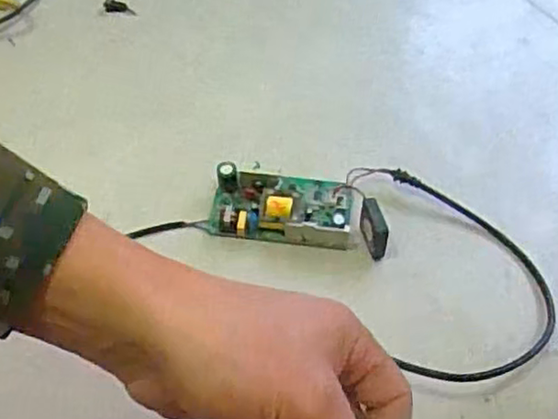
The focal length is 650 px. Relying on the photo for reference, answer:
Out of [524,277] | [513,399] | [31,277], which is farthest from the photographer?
[524,277]

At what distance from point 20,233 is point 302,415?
0.415 ft

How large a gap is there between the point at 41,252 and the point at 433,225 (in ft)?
1.335

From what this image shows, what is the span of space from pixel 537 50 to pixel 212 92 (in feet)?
1.200

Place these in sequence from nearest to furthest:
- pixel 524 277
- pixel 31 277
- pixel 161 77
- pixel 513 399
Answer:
pixel 31 277
pixel 513 399
pixel 524 277
pixel 161 77

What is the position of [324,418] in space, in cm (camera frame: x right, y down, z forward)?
(1.7, 7.9, 24.8)

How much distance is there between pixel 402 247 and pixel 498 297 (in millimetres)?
90

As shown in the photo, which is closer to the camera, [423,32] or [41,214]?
[41,214]

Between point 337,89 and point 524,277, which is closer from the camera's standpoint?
point 524,277

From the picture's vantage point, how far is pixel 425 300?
54.8 cm

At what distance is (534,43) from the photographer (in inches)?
28.86

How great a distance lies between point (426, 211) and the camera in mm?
590

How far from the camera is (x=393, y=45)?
73.8cm

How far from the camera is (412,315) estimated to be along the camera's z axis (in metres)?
0.541

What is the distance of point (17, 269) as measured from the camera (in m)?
0.245

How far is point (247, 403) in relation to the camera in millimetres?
252

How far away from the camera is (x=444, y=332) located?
53.4 cm

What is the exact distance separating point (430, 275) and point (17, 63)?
50.8 centimetres

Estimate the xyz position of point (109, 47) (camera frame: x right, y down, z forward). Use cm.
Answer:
(-19.3, -18.4, 74.5)

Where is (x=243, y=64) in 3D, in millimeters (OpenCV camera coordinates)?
(-39, -159, 720)

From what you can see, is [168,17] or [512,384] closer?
[512,384]

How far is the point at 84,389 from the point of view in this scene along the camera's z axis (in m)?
0.478

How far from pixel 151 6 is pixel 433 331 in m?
0.491
